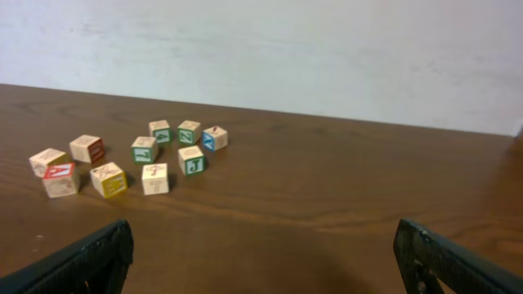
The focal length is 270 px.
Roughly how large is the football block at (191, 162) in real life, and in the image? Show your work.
Real size ≈ 4.0 cm
Opposite edges: (189, 147), (194, 173)
Size in pixels = √((194 − 189)² + (173 − 147)²) = 26 px
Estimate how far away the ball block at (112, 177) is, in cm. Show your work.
Real size ≈ 4.0 cm
Opposite edges: (94, 186), (124, 173)
Size in pixels = √((124 − 94)² + (186 − 173)²) = 33 px
Distance from the camera = focal length × real size / size in pixels = 270 × 4.0 / 33 = 32.7 cm
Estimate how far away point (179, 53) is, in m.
0.556
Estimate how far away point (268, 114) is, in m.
0.594
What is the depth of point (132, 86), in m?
0.602
